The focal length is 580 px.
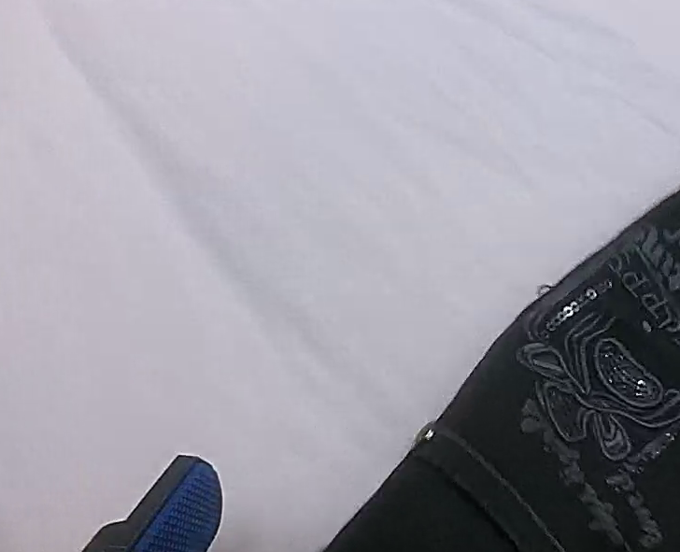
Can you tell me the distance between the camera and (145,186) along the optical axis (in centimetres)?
22.7

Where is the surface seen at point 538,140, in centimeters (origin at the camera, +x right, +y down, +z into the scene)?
(7.5, -5.4, 21.2)

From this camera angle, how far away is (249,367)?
18.6cm

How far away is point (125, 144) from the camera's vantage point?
24.0 centimetres

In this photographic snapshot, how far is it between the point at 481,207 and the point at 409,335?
5.5 cm

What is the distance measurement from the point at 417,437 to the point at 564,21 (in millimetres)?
206

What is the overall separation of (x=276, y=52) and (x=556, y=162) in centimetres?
13.5

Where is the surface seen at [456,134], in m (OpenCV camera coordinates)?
(0.044, -0.055, 0.217)

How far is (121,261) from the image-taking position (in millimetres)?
213

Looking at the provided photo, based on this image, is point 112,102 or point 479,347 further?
point 112,102

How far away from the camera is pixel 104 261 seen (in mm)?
214

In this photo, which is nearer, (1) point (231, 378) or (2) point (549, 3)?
(1) point (231, 378)

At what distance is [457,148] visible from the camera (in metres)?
0.21

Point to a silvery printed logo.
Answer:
(652, 331)

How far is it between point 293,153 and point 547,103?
0.10m

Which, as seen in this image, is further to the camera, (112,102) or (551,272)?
(112,102)

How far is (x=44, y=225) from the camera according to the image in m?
0.23

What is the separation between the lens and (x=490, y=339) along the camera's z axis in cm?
17.8
